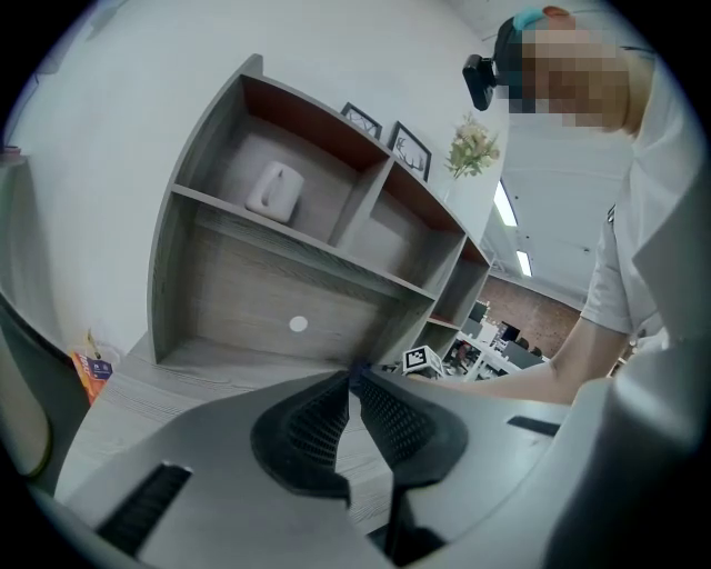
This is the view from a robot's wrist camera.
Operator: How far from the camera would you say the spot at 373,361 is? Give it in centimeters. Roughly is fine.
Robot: 59
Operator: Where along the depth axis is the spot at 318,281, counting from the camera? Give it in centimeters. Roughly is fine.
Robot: 44
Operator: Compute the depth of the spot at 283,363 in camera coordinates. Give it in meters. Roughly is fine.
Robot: 0.42
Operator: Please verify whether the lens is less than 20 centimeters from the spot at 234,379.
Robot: nope
